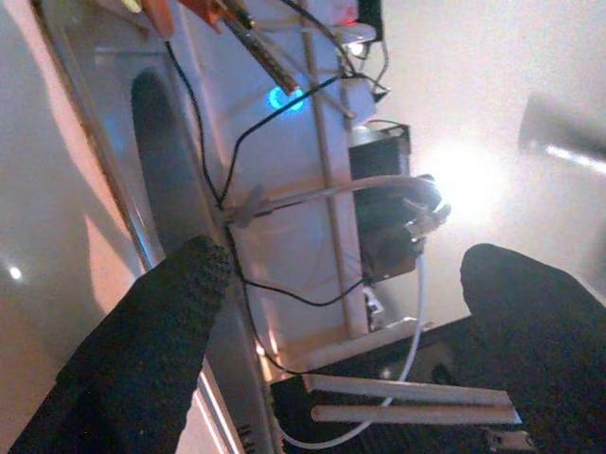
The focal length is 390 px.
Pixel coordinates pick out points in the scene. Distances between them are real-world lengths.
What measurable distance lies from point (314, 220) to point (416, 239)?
227 millimetres

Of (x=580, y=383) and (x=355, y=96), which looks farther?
(x=355, y=96)

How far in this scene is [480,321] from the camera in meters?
0.092

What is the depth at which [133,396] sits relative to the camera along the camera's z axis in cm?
6.4

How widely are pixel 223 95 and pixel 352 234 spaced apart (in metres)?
0.313

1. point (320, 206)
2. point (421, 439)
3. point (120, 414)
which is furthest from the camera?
point (320, 206)

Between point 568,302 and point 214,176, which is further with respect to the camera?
point 214,176

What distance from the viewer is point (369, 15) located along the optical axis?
0.590 metres

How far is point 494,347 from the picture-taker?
8.5 cm

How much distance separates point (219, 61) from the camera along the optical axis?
0.515 m

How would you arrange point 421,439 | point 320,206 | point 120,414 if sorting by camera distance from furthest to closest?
point 320,206 > point 421,439 > point 120,414

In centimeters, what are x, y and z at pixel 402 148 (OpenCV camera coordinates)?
(18.8, -14.9, 71.8)

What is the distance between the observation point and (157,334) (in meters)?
0.070

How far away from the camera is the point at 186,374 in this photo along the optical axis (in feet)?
0.255

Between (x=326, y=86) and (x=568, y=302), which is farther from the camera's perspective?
(x=326, y=86)

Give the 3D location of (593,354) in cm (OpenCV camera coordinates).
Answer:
(5.1, 2.2, 6.7)

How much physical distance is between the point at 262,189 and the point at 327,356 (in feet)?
0.974

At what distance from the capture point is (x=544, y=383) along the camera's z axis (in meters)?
0.072

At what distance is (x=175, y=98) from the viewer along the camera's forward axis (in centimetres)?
43.9

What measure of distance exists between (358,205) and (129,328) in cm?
64.2

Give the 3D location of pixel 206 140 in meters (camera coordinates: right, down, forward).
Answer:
(-0.136, -0.124, 0.546)

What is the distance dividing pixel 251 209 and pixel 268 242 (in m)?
0.109

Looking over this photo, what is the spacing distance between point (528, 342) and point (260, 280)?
62.0 centimetres
